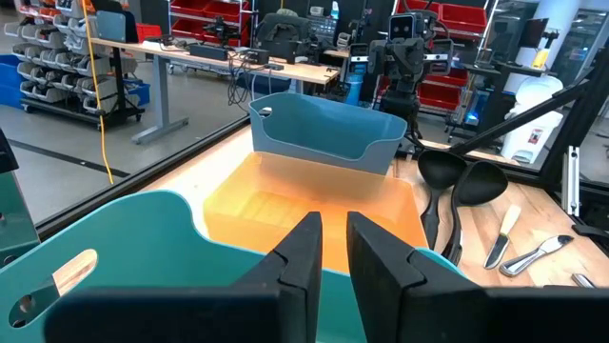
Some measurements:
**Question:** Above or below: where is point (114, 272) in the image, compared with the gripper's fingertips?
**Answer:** below

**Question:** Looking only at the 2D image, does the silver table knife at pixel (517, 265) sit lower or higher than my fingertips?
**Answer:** lower

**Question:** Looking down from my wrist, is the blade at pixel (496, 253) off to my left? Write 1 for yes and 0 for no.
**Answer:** 0

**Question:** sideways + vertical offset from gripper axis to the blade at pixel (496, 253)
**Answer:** 26 cm right, 21 cm down

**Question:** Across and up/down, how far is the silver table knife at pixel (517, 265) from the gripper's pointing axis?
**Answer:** 28 cm right, 21 cm down

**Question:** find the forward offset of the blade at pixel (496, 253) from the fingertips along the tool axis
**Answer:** 28 cm

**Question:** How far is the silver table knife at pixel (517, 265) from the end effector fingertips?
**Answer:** 44 cm

